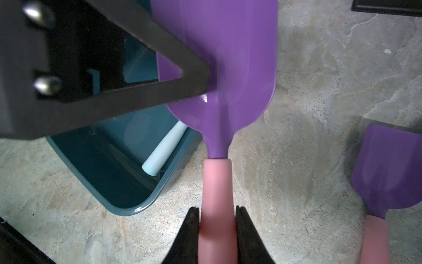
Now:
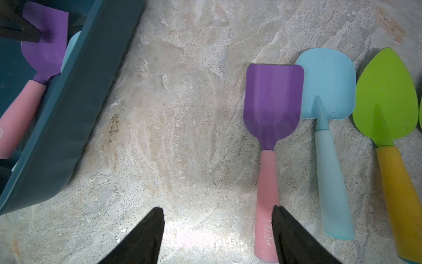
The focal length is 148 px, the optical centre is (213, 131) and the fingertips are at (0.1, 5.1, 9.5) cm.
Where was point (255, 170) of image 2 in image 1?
[355, 232]
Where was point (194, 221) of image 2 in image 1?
[281, 261]
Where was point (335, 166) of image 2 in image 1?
out of view
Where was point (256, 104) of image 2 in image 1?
[367, 164]
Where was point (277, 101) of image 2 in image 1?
[394, 167]
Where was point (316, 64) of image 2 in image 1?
out of view
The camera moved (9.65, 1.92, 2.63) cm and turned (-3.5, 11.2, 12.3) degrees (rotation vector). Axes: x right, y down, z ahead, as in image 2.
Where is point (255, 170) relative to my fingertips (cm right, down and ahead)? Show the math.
Same point in image 1: (355, 232)
Lens distortion: small
Without the rotation = (355, 232) rotated by (3.5, -11.2, -12.3) degrees = (318, 182)
Parallax in x = 318 - 255 = 63 px
Pixels from centre = 318 - 213 = 105 px
Depth = (focal length · move right - pixels from centre · move ahead) / parallax = (148 · 9.65 - 105 · 2.63) / 63 = (1428.2 - 276.15) / 63 = 1152.05 / 63 = 18.3 cm
Right of the camera ≈ 5.2 cm
Down from the camera ≈ 4.5 cm
From the fingertips = (right, down, depth) - fingertips = (5.2, 4.5, 18.3) - (0.1, 5.1, 9.5) = (5.1, -0.6, 8.8) cm
Is that point where the fingertips would close? no
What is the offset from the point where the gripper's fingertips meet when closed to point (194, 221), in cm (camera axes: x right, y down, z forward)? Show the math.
Same point in image 1: (281, 261)
Lens distortion: small
Without the rotation = (281, 261) rotated by (3.5, -11.2, -12.3) degrees = (268, 224)
Parallax in x = 268 - 194 = 74 px
Pixels from centre = 268 - 213 = 55 px
Depth = (focal length · move right - pixels from centre · move ahead) / parallax = (148 · 9.65 - 55 · 2.63) / 74 = (1428.2 - 144.65) / 74 = 1283.55 / 74 = 17.3 cm
Right of the camera ≈ -2.2 cm
Down from the camera ≈ 9.8 cm
From the fingertips = (right, down, depth) - fingertips = (-2.2, 9.8, 17.3) - (0.1, 5.1, 9.5) = (-2.3, 4.7, 7.8) cm
Is that point where the fingertips would close? no
